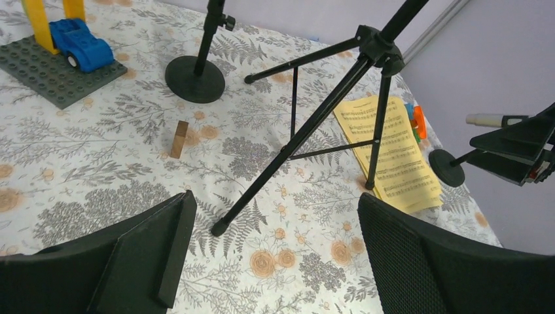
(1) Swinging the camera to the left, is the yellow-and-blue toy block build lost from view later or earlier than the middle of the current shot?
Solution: later
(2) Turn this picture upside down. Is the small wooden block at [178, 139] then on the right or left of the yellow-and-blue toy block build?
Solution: left
